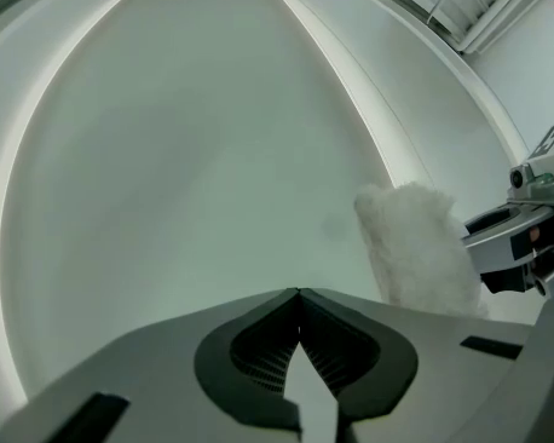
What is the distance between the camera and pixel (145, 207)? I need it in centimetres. 21.8 centimetres
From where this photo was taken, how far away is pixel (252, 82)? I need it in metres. 0.295 metres
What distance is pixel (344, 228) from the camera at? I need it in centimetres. 26.6 centimetres
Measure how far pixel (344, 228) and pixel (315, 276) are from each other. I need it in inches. 3.4 inches
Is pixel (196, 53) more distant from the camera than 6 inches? yep
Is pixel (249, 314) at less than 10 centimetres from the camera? yep
